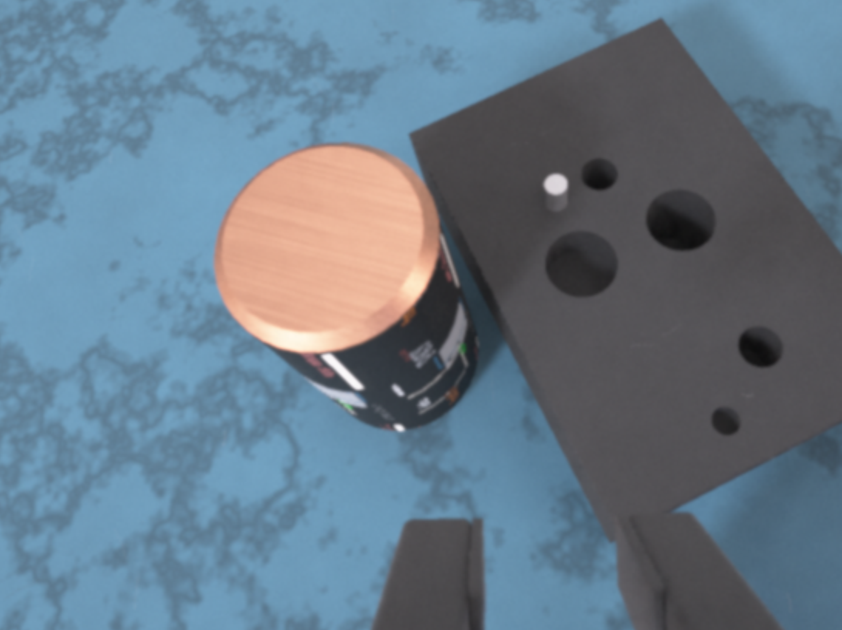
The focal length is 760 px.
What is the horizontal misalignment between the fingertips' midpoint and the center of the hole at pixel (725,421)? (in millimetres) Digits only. 74
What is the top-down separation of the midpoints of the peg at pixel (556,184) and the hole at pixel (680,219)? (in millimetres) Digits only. 47
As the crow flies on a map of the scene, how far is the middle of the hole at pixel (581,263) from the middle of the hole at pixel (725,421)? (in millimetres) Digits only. 74
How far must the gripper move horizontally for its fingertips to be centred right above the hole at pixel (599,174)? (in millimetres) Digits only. 143
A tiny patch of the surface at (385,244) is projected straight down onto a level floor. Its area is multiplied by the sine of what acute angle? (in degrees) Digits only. 90
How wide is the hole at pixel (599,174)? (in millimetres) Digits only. 14
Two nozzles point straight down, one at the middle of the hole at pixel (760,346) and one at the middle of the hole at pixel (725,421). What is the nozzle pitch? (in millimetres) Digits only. 29
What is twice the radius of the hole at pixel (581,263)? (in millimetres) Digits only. 27
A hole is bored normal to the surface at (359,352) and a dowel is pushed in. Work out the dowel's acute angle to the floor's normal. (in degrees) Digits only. 90
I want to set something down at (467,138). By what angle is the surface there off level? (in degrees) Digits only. 0
